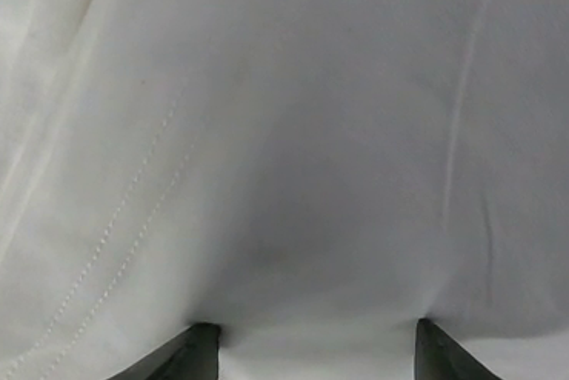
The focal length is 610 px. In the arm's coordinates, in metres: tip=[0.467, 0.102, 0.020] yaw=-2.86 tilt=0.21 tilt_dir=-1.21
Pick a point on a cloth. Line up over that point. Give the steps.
Cloth: pixel (323, 94)
Going straight down, the gripper lands at: (313, 335)
Offset right in the picture ≈ 0.003 m
Offset up in the picture ≈ 0.062 m
Picture right, in the arm's axes = (cos(yaw), sin(yaw)) = (cos(-2.86), sin(-2.86)) = (-0.961, -0.278)
Picture up, in the arm's axes = (-sin(yaw), cos(yaw)) = (0.278, -0.961)
Move = offset right × picture right + offset up × picture up = 0.003 × (-0.961, -0.278) + 0.062 × (0.278, -0.961) = (0.014, -0.060) m
Goal = tip + move = (0.467, 0.102) + (0.014, -0.060) = (0.481, 0.042) m
Distance to move = √(0.014² + (-0.060)²) = 0.062 m
Lined up before the move (within 0.02 m)? 0.062 ≥ 0.02, so no
